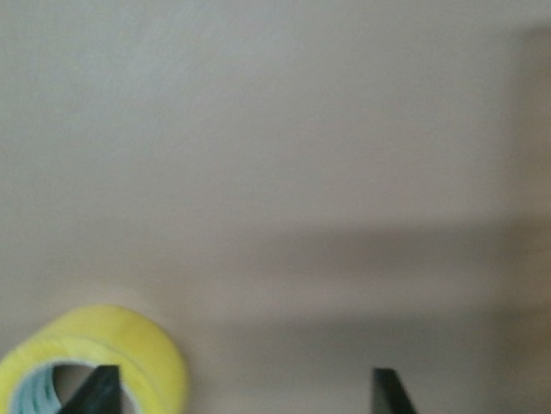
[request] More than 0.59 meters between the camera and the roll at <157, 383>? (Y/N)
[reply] N.
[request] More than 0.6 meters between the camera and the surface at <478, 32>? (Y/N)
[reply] N.
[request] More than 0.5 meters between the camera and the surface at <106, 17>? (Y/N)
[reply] N.
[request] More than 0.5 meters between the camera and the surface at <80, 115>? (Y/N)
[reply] N.
